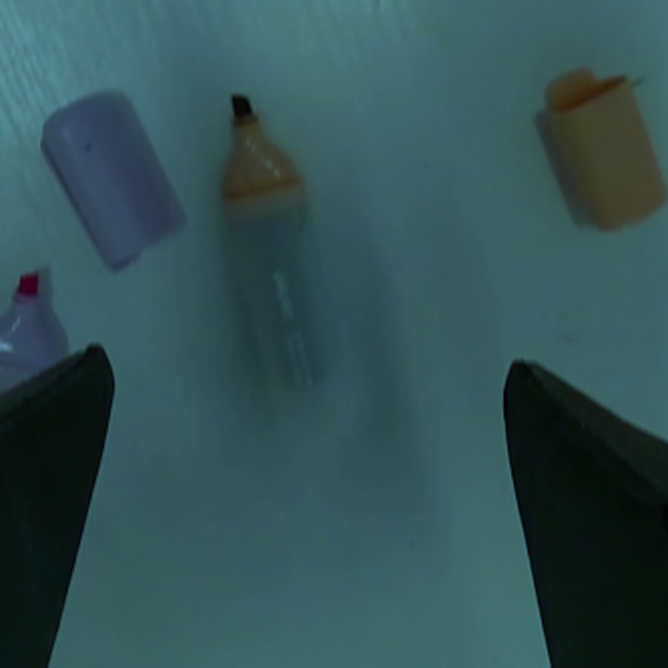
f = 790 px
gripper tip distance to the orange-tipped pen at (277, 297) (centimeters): 8
